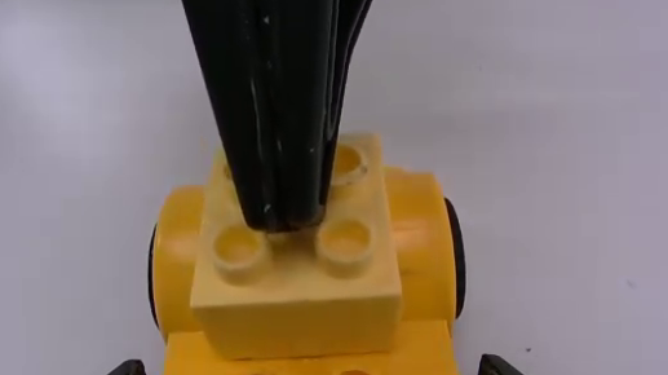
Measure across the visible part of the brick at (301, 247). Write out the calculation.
Real size ≈ 3.3 cm
Opposite edges: (196, 256), (395, 240)
Size in the image = sqrt((395 - 196)^2 + (256 - 240)^2) = 200 px
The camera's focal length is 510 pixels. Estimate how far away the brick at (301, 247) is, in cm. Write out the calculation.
Depth = focal length * real size / size in the image = 510 * 3.3 / 200 = 8.4 cm
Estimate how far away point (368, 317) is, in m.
0.083
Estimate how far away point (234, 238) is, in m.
0.084
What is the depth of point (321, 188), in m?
0.077
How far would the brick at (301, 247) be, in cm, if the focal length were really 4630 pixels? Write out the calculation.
Depth = focal length * real size / size in the image = 4630 * 3.3 / 200 = 76.4 cm
